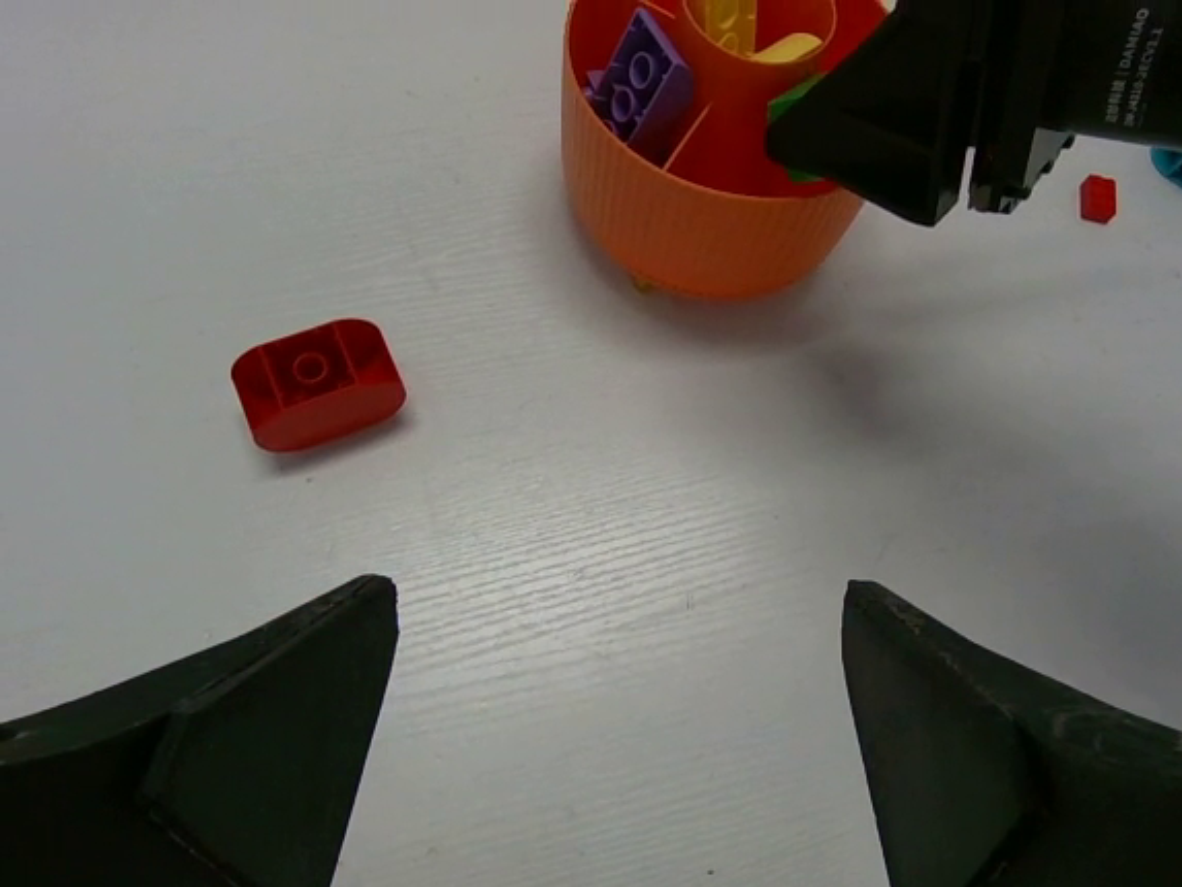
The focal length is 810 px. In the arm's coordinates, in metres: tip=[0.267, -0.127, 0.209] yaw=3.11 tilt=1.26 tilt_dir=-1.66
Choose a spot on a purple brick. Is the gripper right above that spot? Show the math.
Purple brick: at (640, 93)
Where the gripper would land: (556, 716)
Error right in the image ~ 0.019 m
Error up in the image ~ 0.236 m
Image right, in the arm's axes = (cos(yaw), sin(yaw)) = (cos(3.11), sin(3.11)) = (-1.000, 0.032)
Image up, in the arm's axes = (-sin(yaw), cos(yaw)) = (-0.032, -1.000)
Move = error right * image right + error up * image up = 0.019 * (-1.000, 0.032) + 0.236 * (-0.032, -1.000) = (-0.027, -0.235) m
Target = tip + move = (0.267, -0.127) + (-0.027, -0.235) = (0.240, -0.362) m
Length of the move = sqrt((-0.027)**2 + (-0.235)**2) = 0.237 m
Lined up (within 0.02 m)? 0.237 >= 0.02, so no
